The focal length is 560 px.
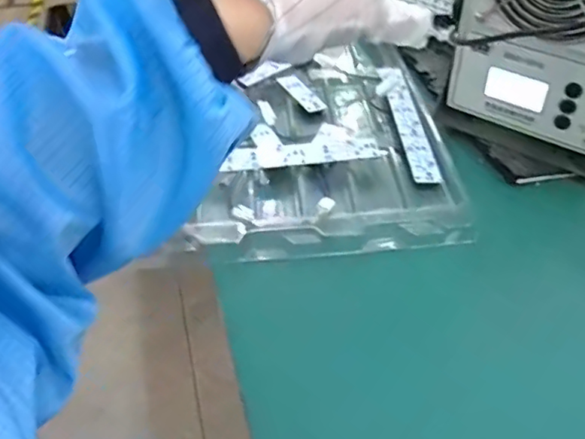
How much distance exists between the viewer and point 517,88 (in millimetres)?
502

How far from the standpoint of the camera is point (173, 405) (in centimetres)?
116.3

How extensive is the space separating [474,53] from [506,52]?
30 mm

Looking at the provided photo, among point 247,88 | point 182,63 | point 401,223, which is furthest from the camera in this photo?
point 247,88

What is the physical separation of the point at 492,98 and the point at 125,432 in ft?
3.171

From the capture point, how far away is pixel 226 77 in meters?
0.316

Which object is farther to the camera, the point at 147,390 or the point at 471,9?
the point at 147,390

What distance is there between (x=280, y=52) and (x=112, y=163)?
0.335ft

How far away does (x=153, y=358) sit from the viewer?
1235 millimetres

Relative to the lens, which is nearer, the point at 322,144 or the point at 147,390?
the point at 322,144

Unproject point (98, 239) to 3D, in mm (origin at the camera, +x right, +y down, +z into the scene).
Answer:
(-102, 10, 301)

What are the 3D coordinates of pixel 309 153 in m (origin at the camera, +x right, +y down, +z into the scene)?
(0.015, -0.058, 0.501)

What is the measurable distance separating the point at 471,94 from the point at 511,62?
0.170 ft

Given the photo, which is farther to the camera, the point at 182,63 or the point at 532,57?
the point at 532,57

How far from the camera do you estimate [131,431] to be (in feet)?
3.734

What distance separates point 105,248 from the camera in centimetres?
30.4

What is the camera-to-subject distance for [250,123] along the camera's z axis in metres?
0.287

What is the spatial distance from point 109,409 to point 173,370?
146mm

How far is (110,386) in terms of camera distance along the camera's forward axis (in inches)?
47.08

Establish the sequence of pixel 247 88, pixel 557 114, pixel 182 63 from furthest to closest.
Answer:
1. pixel 247 88
2. pixel 557 114
3. pixel 182 63

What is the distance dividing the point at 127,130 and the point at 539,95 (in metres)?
0.381

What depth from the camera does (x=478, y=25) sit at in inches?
18.67

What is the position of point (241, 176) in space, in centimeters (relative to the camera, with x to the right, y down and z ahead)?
(-4.4, -3.8, 49.7)
